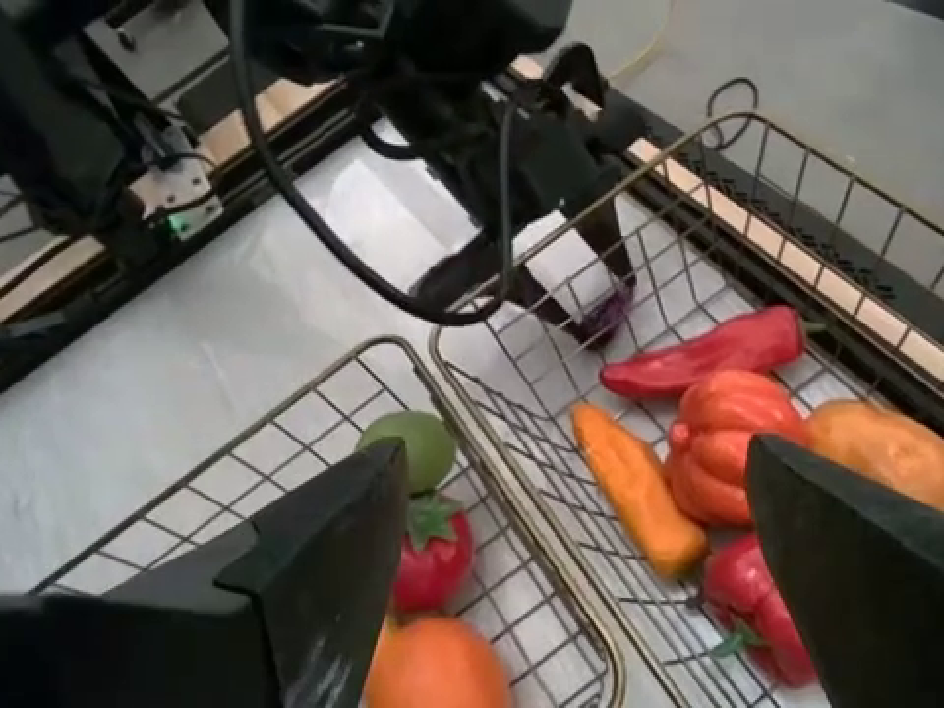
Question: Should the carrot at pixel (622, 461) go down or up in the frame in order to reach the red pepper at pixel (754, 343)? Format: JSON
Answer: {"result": "up"}

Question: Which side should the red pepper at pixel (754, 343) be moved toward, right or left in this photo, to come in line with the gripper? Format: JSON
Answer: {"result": "left"}

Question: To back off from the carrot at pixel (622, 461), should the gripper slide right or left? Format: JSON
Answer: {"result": "left"}

